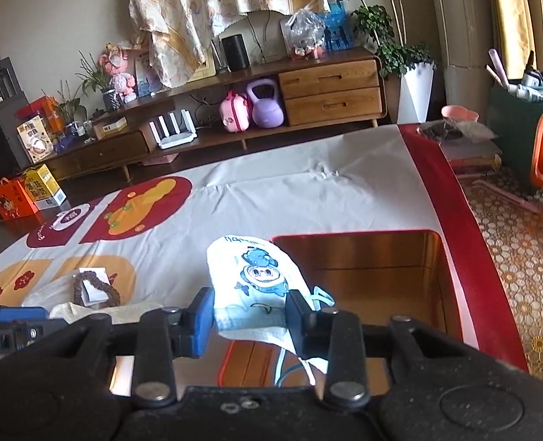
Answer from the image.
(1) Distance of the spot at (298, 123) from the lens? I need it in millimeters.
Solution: 1684mm
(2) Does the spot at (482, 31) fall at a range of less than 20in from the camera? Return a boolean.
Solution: False
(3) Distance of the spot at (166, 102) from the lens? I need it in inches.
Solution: 72.3in
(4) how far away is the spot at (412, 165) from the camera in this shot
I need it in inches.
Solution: 17.5in
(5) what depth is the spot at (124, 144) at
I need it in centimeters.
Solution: 184.8cm
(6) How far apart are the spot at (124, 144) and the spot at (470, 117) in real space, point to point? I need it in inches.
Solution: 73.8in
